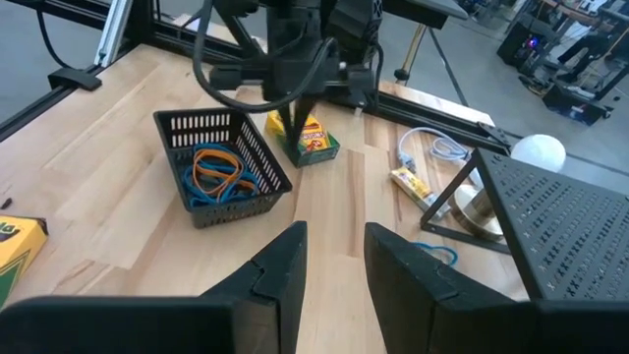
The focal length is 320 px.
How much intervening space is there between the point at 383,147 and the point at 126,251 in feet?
1.348

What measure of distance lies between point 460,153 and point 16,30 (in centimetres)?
234.8

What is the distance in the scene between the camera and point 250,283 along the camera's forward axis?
63 mm

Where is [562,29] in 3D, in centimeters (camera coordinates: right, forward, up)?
(291.6, 366.9, 173.7)

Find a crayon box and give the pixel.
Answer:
(307, 137)

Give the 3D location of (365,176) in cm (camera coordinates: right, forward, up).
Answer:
(8.0, 48.1, 0.3)

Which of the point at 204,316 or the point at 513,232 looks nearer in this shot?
the point at 204,316

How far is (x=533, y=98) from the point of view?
3622 mm

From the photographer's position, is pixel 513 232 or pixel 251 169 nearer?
pixel 513 232

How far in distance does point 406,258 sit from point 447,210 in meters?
0.433

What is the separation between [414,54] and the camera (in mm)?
1292

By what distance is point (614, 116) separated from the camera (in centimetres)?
402.1

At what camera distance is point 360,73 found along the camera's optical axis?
1.159 ft

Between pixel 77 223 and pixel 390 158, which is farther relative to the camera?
pixel 390 158

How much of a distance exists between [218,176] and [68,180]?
156 millimetres

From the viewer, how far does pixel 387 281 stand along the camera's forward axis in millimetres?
82

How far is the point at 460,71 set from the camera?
11.723ft

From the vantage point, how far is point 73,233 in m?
0.300
